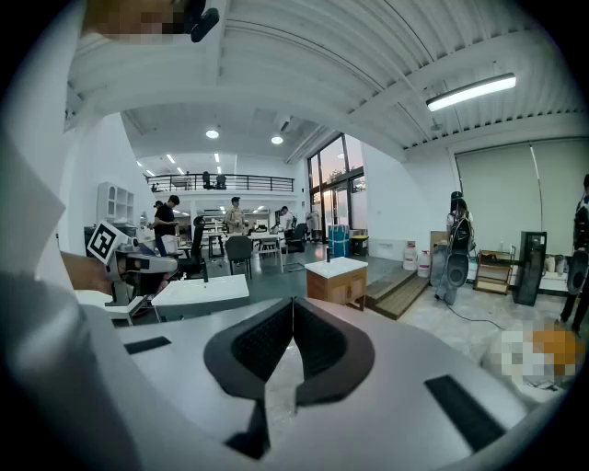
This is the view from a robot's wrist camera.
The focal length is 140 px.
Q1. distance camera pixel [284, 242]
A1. 3.00 m

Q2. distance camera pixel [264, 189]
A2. 7.09 m

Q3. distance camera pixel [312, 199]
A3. 6.95 m

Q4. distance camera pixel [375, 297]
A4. 1.68 m

